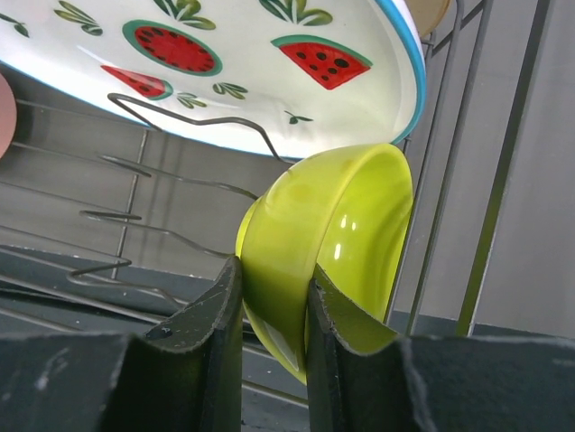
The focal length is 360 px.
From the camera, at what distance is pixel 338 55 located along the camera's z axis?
145 millimetres

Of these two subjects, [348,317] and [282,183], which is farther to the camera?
[282,183]

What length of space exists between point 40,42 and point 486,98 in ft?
0.896

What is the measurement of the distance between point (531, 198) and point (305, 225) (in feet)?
0.688

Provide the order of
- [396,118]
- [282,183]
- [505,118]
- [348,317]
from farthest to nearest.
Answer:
[505,118], [396,118], [282,183], [348,317]

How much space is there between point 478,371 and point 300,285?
0.085 m

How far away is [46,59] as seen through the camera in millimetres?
183

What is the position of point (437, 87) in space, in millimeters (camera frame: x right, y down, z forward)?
(107, -92, 252)

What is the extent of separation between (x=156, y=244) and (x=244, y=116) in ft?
0.387

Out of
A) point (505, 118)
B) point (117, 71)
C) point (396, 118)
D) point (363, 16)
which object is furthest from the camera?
point (505, 118)

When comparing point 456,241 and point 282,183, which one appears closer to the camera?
point 282,183

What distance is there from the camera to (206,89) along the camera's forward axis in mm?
202

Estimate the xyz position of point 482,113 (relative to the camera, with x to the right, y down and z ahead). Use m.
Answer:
(0.139, -0.073, 0.250)

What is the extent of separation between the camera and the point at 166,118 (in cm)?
23.6

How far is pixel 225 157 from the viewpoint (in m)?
0.262

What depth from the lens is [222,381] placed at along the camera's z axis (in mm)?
68

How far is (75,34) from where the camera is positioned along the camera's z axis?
0.161 m

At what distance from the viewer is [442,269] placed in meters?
0.251

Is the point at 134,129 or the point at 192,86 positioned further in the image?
the point at 134,129

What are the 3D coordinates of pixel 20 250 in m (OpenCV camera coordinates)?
(-0.209, 0.027, 0.274)

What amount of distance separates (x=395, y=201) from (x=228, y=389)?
148 mm

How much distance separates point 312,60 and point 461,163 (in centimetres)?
15.2

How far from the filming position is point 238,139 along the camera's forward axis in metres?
0.240
